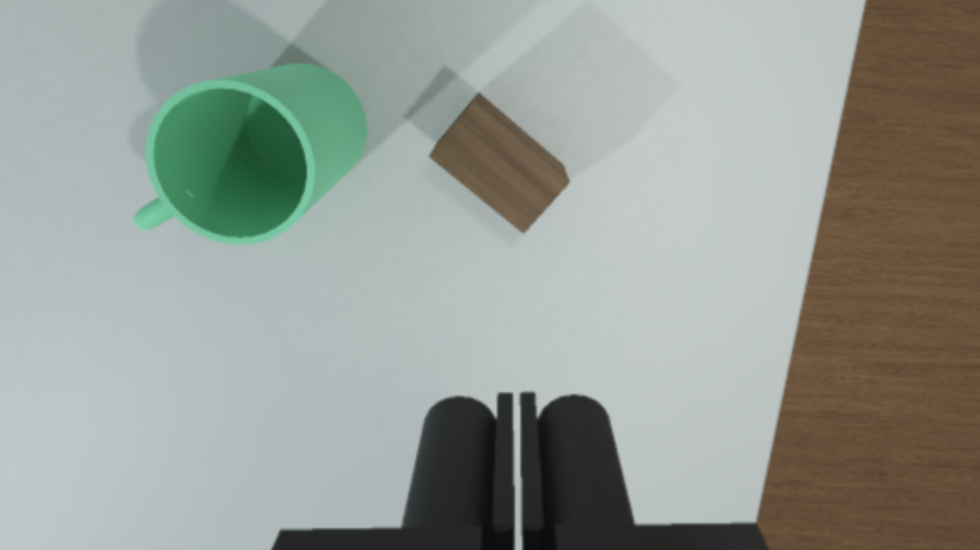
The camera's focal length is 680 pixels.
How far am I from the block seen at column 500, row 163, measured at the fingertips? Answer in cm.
22.9
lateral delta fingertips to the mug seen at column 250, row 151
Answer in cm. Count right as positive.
-13.8
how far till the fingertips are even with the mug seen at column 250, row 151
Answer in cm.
26.2
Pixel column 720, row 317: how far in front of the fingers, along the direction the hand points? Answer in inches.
10.7
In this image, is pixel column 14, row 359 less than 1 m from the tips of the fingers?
yes
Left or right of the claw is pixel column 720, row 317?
right
